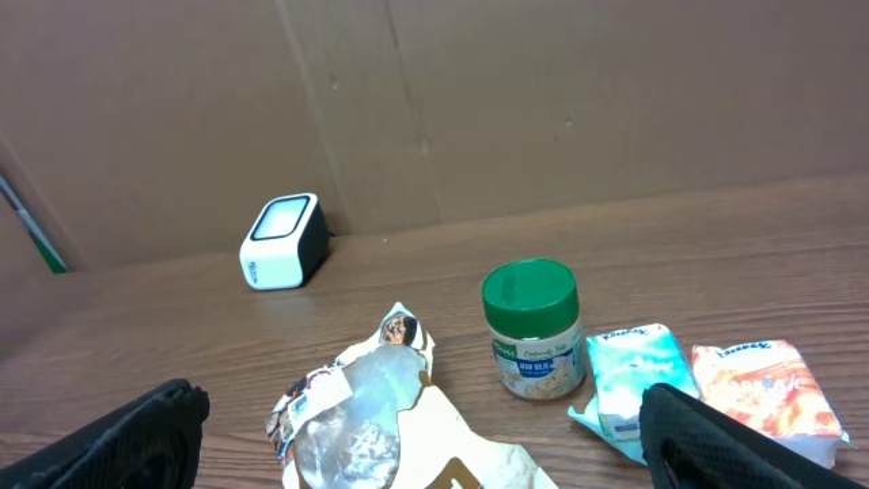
In 3D, how far are the fingertips from the snack bag at pixel (755,381), in centimetres? No need to be exact.
Answer: 22 cm
Fingertips to the green lid: how far, in centimetres? No need to be exact.
Answer: 22 cm
